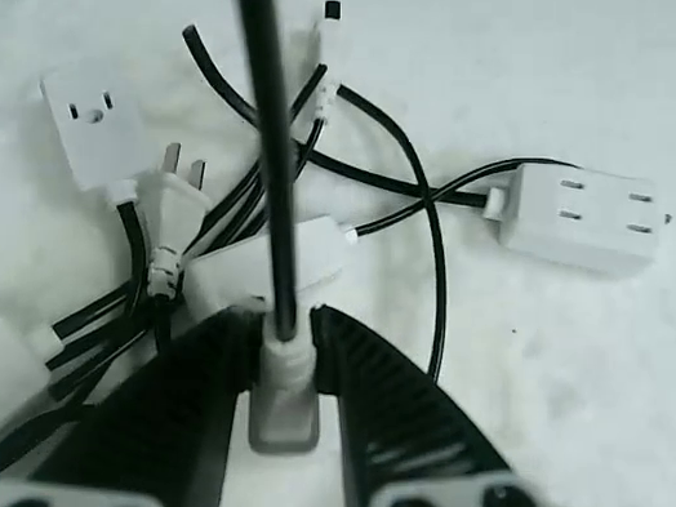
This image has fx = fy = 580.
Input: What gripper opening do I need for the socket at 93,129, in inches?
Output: My estimate is 1.1 inches.
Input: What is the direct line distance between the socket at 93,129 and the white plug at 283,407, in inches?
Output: Best guess: 5.1 inches.
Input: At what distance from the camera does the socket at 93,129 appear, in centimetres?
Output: It's about 20.1 centimetres away.
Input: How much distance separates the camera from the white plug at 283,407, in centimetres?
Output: That's 12.1 centimetres.
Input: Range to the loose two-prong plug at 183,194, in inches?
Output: 7.8 inches or so.
